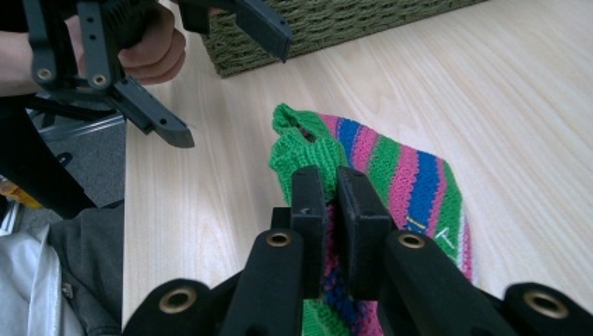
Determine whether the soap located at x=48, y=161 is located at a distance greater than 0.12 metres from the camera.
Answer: I can't see the soap here.
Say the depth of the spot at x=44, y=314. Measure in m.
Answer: 0.300 metres, roughly.
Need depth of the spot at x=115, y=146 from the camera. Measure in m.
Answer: Approximately 1.218 metres.
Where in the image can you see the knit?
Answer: x=411, y=186
